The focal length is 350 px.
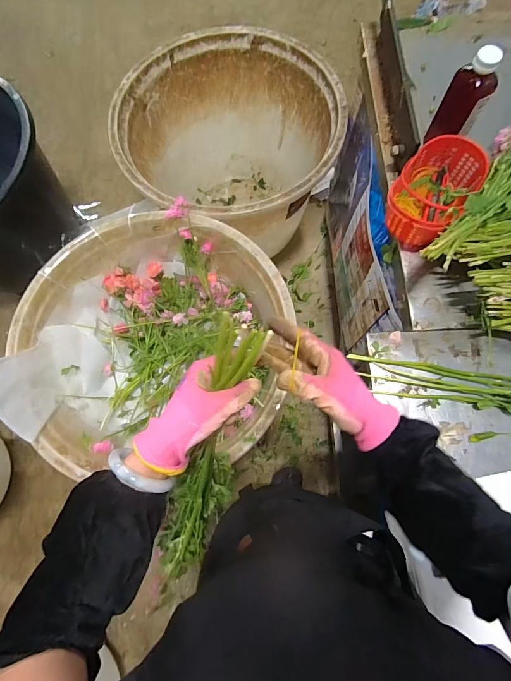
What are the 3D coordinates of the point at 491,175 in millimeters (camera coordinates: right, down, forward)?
(425, -297, 635)

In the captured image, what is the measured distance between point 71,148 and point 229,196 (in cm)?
89.3

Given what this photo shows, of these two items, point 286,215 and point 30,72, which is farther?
point 30,72

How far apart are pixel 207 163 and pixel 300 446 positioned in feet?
4.363

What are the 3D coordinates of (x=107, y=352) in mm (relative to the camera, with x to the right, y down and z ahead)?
(-464, 39, 1100)

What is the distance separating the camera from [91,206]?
1712mm

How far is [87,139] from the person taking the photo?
1.863 meters

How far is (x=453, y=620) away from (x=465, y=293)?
0.555 meters

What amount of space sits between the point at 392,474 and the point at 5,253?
1.649 m

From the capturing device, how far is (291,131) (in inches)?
58.04

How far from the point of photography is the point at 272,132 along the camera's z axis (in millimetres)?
1519

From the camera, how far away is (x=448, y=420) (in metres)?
0.632

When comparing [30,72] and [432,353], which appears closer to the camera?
[432,353]

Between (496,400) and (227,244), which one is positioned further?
(227,244)

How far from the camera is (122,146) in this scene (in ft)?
3.689

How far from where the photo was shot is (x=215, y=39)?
4.116 ft

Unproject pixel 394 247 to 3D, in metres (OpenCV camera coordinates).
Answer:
(0.297, -0.199, 0.750)

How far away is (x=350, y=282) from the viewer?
1.092m

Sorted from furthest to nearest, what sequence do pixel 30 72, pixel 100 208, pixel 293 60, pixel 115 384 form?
1. pixel 30 72
2. pixel 100 208
3. pixel 293 60
4. pixel 115 384

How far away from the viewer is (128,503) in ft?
1.030

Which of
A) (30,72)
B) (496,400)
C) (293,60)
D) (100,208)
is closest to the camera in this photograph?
(496,400)

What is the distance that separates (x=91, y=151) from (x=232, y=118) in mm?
825

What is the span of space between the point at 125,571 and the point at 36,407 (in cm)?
74.1
